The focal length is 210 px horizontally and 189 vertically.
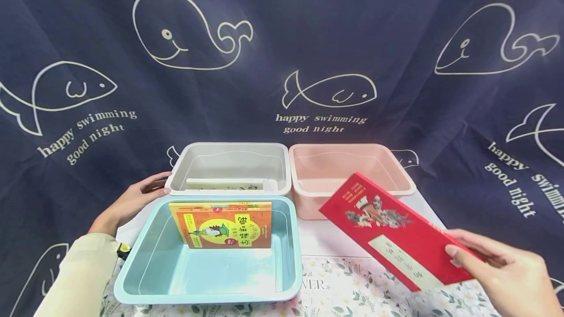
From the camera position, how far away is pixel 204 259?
1.761ft

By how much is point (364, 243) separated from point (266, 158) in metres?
0.407

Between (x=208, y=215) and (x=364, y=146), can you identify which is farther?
(x=364, y=146)

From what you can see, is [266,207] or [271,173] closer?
[266,207]

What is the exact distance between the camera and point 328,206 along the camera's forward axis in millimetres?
444

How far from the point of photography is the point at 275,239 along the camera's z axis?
593mm

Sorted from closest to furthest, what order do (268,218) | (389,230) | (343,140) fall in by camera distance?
(389,230) < (268,218) < (343,140)

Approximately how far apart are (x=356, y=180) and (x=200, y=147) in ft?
1.616

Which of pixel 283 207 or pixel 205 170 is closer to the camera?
pixel 283 207

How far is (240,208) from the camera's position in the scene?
487mm

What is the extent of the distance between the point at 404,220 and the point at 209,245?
46.8 centimetres

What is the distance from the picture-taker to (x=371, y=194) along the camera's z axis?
0.362 metres

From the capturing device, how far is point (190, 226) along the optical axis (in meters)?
0.502

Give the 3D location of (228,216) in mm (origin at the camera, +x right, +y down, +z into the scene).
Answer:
(-115, 153, 490)

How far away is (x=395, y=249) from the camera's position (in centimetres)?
38.2

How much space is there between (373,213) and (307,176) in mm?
394

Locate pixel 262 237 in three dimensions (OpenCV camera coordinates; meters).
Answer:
(-0.038, 0.230, 0.540)

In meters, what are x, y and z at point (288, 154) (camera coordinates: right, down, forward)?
(0.034, -0.012, 0.625)

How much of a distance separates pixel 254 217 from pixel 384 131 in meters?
0.472

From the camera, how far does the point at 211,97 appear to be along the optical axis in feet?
1.732

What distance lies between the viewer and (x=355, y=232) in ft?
1.418

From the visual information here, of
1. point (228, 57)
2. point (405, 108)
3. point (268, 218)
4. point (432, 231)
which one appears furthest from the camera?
point (405, 108)

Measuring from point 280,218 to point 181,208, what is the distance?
23.8cm
